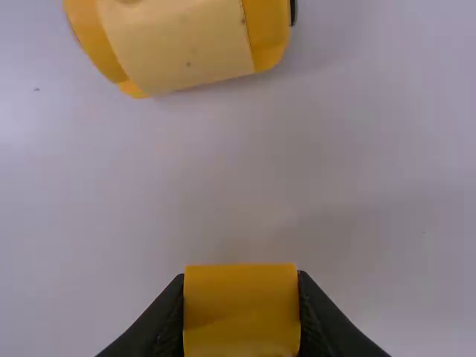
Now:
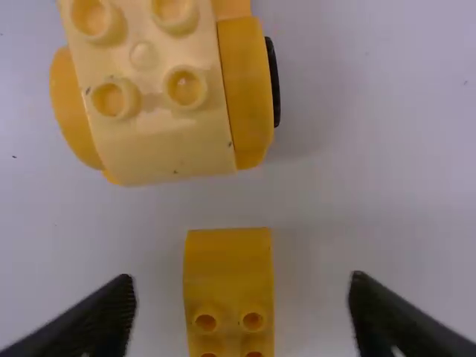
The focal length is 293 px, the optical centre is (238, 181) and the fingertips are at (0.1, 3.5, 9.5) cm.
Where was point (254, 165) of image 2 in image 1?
[272, 65]
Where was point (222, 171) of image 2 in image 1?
[237, 64]
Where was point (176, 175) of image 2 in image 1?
[191, 71]
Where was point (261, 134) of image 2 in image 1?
[275, 21]
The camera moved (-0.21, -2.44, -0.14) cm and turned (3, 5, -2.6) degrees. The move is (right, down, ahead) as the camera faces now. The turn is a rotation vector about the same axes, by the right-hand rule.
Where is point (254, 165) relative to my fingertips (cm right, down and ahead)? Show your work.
Same point in image 1: (272, 65)
Lens distortion: small
Without the rotation = (272, 65) rotated by (-3, -5, 2.6) degrees = (251, 84)
Parallax in y = 84 − 165 = -81 px
Pixels from centre = 84 − 181 = -97 px
Depth = (focal length × move down − pixels from centre × move ahead) / parallax = (293 × (-2.44) − (-97) × (-0.14)) / (-81) = (-714.92 − 13.58) / (-81) = -728.5 / (-81) = 9.0 cm
Right of the camera = (x − centre x) × depth / focal length = (254 − 238) × 9.0 / 293 = 0.5 cm
Down from the camera = (y − centre y) × depth / focal length = (165 − 181) × 9.0 / 293 = -0.5 cm
Offset = (right, down, depth) − fingertips = (0.5, -0.5, 9.0) − (0.1, 3.5, 9.5) = (0.4, -4.0, -0.5) cm
Is that point where the fingertips would close? no
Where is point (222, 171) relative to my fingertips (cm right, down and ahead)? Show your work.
Same point in image 1: (237, 64)
Lens distortion: small
Without the rotation = (237, 64) rotated by (-3, -5, 2.6) degrees = (217, 81)
Parallax in y = 81 − 171 = -90 px
Pixels from centre = 81 − 181 = -100 px
Depth = (focal length × move down − pixels from centre × move ahead) / parallax = (293 × (-2.44) − (-100) × (-0.14)) / (-90) = (-714.92 − 14) / (-90) = -728.92 / (-90) = 8.1 cm
Right of the camera = (x − centre x) × depth / focal length = (222 − 238) × 8.1 / 293 = -0.4 cm
Down from the camera = (y − centre y) × depth / focal length = (171 − 181) × 8.1 / 293 = -0.3 cm
Offset = (right, down, depth) − fingertips = (-0.4, -0.3, 8.1) − (0.1, 3.5, 9.5) = (-0.5, -3.8, -1.4) cm
Is that point where the fingertips would close? no
